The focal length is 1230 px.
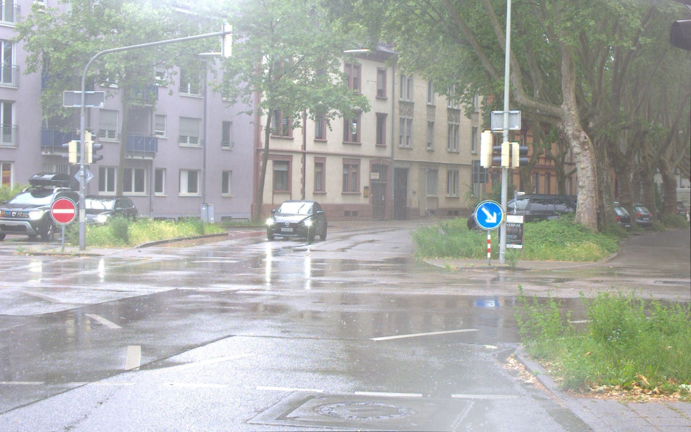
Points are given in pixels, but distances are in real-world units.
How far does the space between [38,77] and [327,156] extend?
2504 cm

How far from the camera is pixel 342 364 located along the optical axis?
423 inches

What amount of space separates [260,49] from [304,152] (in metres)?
13.5

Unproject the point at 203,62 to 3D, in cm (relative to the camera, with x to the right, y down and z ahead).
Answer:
(-628, -667, 5557)

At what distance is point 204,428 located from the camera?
25.5ft

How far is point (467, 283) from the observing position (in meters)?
27.7

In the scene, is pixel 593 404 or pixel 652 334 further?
pixel 652 334

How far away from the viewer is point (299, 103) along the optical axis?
63304 mm

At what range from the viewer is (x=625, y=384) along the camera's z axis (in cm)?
947

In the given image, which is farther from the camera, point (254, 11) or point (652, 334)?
point (254, 11)

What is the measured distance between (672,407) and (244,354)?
4001 mm

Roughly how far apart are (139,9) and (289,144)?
982 inches

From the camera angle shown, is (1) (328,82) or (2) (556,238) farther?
(1) (328,82)

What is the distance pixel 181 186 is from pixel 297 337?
54693mm

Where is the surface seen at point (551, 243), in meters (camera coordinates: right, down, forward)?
(5.81, 0.87, 34.31)

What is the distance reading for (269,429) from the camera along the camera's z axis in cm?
792

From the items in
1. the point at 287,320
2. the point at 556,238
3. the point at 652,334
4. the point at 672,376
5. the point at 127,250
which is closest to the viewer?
the point at 672,376

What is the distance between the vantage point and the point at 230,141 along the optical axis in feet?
230

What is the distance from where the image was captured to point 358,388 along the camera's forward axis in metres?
9.52

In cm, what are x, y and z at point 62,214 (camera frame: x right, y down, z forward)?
(-683, 6, 3001)

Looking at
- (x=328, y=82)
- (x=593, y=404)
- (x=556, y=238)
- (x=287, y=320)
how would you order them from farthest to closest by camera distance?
(x=328, y=82) → (x=556, y=238) → (x=287, y=320) → (x=593, y=404)

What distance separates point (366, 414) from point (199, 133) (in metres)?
60.4

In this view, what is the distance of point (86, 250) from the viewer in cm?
2997
